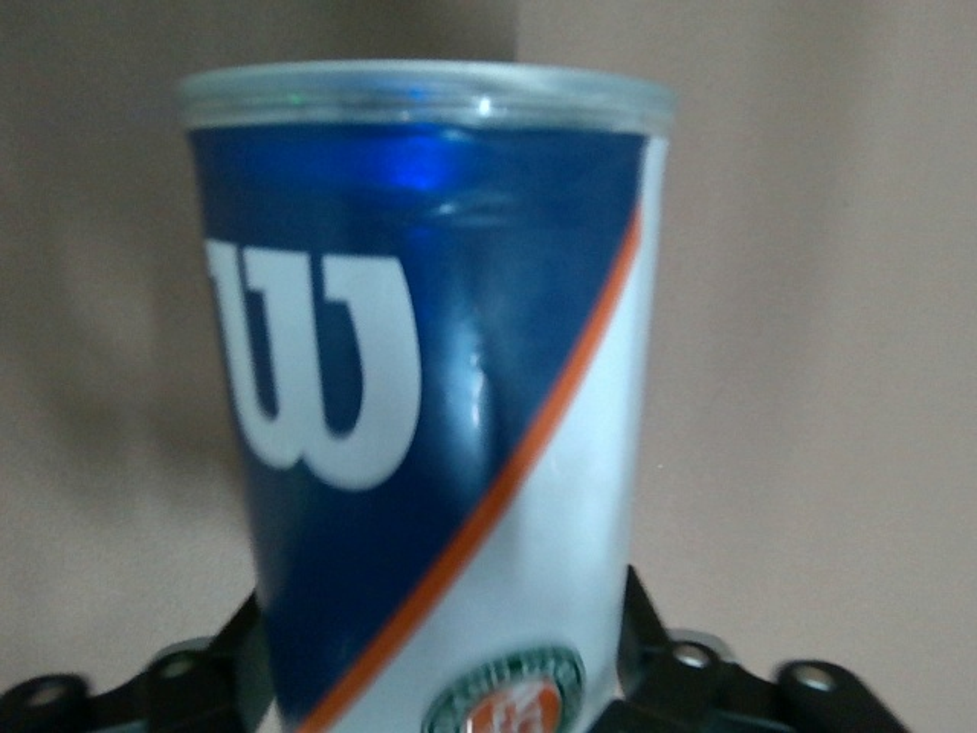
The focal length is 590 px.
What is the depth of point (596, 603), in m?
0.115
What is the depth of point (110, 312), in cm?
14.7
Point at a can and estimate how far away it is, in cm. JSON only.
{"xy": [432, 229], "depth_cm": 8.3}
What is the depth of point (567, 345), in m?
0.095
